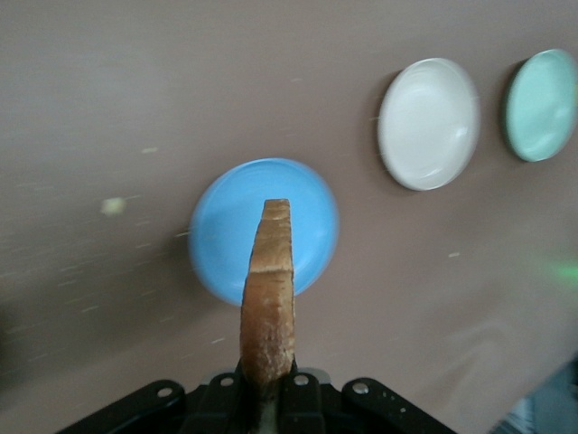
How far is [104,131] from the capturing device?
0.379 metres

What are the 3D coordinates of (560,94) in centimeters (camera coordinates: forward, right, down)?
(68.6, 53.0, -25.0)

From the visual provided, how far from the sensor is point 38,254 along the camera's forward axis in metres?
0.376

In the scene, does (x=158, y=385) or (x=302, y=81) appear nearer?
(x=158, y=385)

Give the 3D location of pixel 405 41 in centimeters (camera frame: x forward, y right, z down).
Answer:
(52.2, 17.1, -27.0)

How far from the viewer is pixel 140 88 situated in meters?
0.386

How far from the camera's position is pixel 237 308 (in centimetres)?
49.2

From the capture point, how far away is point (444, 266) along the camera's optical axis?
0.658 m

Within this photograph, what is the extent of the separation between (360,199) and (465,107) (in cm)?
24.3

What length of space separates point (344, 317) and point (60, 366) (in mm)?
398

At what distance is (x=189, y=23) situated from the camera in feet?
1.293

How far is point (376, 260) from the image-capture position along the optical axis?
0.584 m

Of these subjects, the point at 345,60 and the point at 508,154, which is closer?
the point at 345,60

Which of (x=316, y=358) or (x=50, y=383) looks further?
(x=316, y=358)

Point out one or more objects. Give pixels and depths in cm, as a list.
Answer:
- slice [268, 289]: 12.8 cm
- blue plate [307, 194]: 49.0 cm

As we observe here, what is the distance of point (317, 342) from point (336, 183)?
0.256 meters

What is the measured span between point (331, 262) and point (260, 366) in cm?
43.4

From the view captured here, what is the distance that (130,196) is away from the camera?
40.4cm
